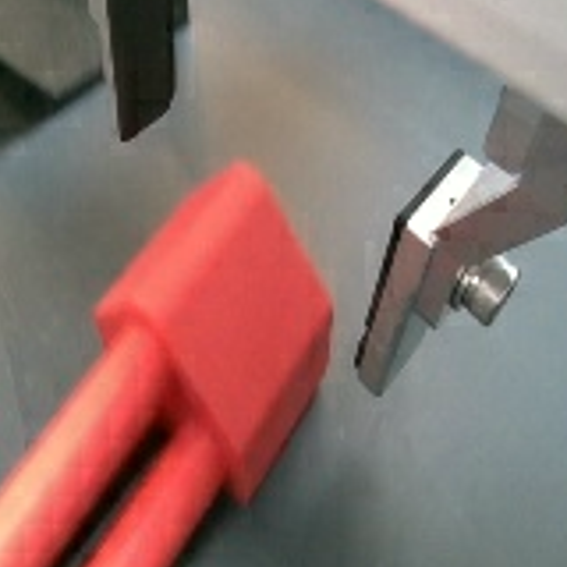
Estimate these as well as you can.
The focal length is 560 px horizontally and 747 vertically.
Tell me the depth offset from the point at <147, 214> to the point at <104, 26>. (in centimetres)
-5.8 centimeters

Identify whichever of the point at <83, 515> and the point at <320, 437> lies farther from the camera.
the point at <320, 437>

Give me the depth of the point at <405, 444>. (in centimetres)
16.5 centimeters

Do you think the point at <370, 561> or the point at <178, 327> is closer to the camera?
the point at <178, 327>

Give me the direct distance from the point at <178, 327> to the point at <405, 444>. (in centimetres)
7.7 centimeters

